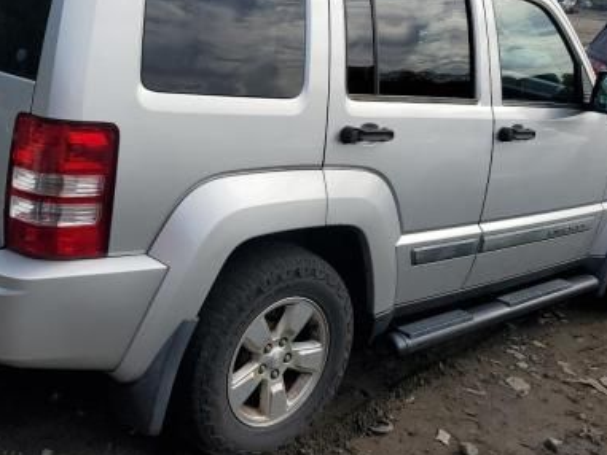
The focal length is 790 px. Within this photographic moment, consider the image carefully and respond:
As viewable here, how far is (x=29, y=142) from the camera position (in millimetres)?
2157

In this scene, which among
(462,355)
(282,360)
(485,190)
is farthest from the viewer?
(462,355)

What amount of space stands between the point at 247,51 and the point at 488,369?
2.26 meters

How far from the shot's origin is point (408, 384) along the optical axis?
3.75 meters

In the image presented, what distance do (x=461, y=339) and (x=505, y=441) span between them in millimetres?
987

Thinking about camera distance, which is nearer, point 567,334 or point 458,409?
point 458,409

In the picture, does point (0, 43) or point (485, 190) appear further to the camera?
point (485, 190)

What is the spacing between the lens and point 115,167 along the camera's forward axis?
220 centimetres

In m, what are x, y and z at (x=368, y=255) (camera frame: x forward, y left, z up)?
(3.00, -0.24, -0.10)

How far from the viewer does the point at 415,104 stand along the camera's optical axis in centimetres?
306

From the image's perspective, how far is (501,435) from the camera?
3.45 m

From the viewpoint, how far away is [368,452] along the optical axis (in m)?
3.18

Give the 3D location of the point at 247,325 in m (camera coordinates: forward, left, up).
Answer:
(2.66, 0.19, -0.32)

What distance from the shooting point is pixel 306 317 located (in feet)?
9.43

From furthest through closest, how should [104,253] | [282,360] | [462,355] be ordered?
[462,355]
[282,360]
[104,253]

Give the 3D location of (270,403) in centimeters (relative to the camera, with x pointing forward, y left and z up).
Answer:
(286, 12, -62)

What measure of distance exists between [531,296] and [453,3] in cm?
152

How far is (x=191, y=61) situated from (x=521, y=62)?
6.13ft

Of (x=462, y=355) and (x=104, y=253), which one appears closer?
(x=104, y=253)

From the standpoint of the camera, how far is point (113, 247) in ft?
7.45

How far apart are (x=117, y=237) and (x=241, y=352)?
0.73 m

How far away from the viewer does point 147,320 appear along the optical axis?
2378 mm

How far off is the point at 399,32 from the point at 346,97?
0.43 m
